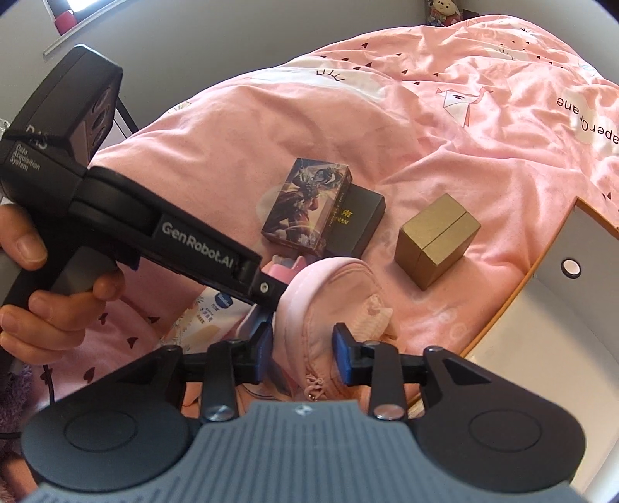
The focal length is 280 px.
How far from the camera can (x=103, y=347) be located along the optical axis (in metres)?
0.20

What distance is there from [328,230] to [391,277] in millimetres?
73

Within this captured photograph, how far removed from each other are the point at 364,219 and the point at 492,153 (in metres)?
0.20

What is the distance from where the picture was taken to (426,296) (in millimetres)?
243

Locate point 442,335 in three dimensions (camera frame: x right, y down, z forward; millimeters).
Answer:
(114, 63, 216)

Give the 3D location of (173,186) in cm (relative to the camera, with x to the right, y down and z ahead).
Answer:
(-12.1, -6.7, 24.2)

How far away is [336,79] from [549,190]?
12.61 inches

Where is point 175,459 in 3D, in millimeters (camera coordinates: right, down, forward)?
(-23, 36, 39)

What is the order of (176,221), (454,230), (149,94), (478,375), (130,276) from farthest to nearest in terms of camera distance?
(149,94), (130,276), (454,230), (176,221), (478,375)

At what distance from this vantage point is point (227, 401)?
60 mm

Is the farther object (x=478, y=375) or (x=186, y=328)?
(x=186, y=328)

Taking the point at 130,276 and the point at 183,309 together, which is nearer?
the point at 130,276

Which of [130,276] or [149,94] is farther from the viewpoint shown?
[149,94]

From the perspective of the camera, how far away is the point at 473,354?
216mm

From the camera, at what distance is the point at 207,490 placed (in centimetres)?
3.3

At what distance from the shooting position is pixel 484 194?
25.2cm

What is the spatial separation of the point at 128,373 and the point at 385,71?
57.1 cm

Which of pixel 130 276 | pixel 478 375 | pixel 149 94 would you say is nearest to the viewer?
pixel 478 375

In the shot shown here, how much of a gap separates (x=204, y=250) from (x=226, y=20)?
54.85 inches

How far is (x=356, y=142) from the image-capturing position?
0.31 m

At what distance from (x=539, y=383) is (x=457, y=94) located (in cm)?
43.6

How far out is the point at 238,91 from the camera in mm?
306

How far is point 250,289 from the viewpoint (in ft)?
0.41
